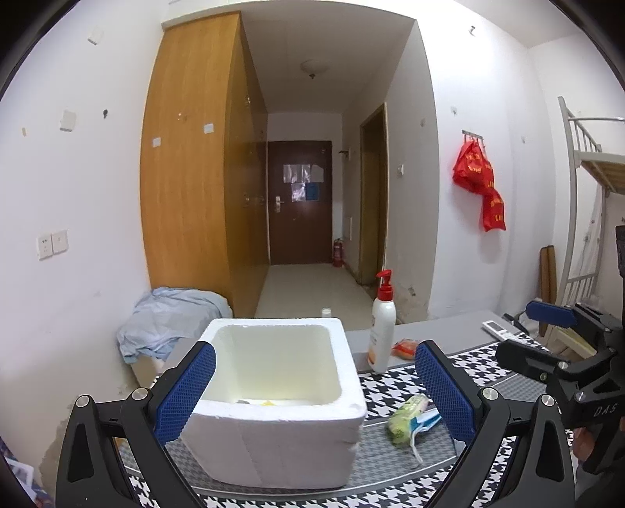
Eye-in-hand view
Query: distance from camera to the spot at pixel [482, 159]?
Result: 1.12 metres.
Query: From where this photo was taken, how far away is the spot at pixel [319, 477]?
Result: 0.19 metres.
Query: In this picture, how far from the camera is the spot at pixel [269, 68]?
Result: 1.87 metres.
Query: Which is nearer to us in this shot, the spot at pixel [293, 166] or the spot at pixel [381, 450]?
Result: The spot at pixel [381, 450].
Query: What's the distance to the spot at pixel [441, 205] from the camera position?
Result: 1.29 metres.
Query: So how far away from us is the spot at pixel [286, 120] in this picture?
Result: 3.34 metres.
